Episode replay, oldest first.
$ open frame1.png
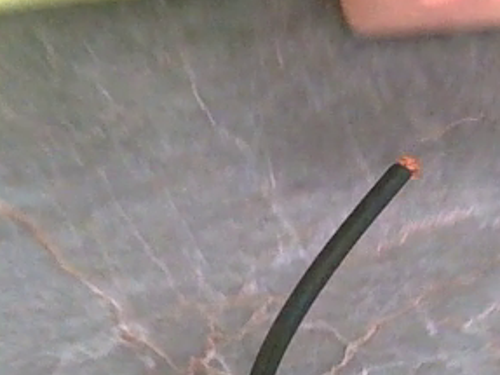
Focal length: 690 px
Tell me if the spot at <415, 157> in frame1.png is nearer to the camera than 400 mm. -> Yes
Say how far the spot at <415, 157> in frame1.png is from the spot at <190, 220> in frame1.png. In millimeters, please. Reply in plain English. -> The direct distance between the spot at <415, 157> in frame1.png and the spot at <190, 220> in frame1.png works out to 49 mm.
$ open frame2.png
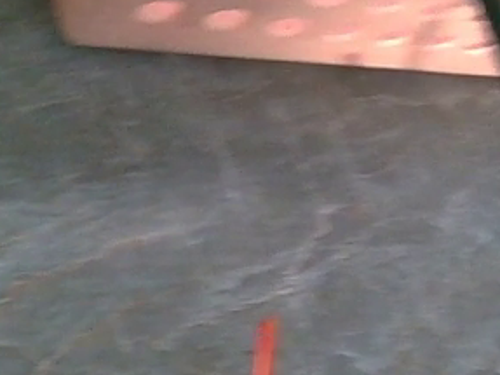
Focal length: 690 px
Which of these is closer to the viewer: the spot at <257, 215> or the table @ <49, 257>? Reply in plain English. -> The spot at <257, 215> and the table @ <49, 257> differ in depth, and the closer of them is the table @ <49, 257>.
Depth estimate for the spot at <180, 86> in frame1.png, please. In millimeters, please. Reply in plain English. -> The spot at <180, 86> in frame1.png lies at roughly 145 mm from the camera.
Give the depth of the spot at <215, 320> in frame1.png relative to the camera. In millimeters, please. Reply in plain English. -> The depth of the spot at <215, 320> in frame1.png is 133 mm.
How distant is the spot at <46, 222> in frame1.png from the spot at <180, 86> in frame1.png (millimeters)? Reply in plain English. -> The spot at <180, 86> in frame1.png and the spot at <46, 222> in frame1.png are 39 mm apart.
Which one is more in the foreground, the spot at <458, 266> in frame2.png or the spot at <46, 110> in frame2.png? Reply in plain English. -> Of the spot at <46, 110> in frame2.png and the spot at <458, 266> in frame2.png, the one nearer the lens is the spot at <46, 110> in frame2.png.
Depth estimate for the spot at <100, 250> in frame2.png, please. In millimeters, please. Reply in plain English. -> The spot at <100, 250> in frame2.png has a depth from the camera of 140 mm.
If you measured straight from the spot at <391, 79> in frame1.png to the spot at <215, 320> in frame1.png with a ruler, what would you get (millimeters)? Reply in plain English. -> distance from the spot at <391, 79> in frame1.png to the spot at <215, 320> in frame1.png is roughly 64 mm
